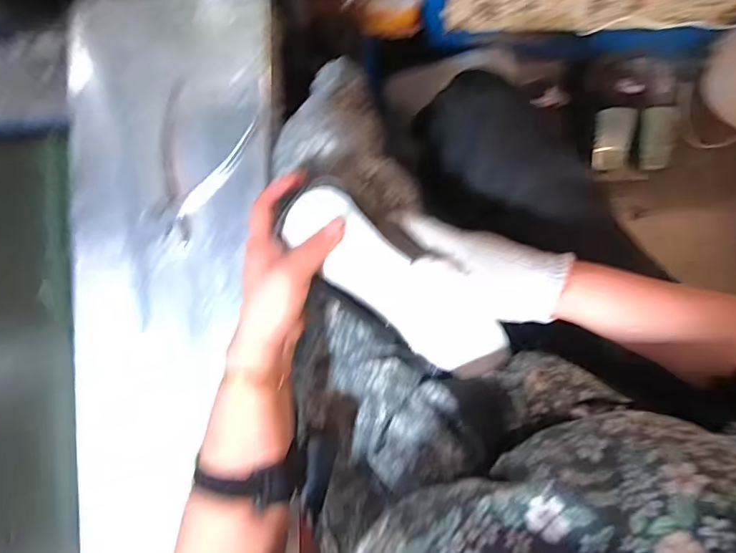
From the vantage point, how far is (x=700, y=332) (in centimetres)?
32.7

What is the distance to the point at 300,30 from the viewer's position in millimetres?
780

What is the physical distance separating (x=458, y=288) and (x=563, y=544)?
0.213 meters

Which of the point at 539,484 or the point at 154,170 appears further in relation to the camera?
the point at 154,170

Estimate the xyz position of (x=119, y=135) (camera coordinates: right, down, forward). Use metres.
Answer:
(-0.271, -0.154, 0.533)

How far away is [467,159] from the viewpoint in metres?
0.510

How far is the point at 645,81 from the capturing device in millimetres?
1151

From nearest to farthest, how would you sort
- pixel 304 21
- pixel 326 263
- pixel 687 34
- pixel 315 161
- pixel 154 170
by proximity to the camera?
pixel 326 263
pixel 315 161
pixel 154 170
pixel 304 21
pixel 687 34

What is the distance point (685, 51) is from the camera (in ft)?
3.621

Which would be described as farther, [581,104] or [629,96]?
[581,104]

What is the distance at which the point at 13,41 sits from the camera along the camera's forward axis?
58.2 cm

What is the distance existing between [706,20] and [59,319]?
121.6 cm

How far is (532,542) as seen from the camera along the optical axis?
232 millimetres

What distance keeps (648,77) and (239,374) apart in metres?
1.236

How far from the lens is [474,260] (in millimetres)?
395

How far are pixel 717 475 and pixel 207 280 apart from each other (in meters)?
0.523

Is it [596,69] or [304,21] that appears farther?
[596,69]

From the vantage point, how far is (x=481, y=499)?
10.23 inches

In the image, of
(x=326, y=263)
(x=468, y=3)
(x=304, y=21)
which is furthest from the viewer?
(x=468, y=3)

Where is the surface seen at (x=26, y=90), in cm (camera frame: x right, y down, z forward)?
(-40.8, -22.2, 58.6)

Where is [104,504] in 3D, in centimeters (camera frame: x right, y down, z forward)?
(-30.7, 26.6, 56.8)

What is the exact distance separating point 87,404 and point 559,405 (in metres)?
0.508

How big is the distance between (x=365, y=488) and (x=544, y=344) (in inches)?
8.36
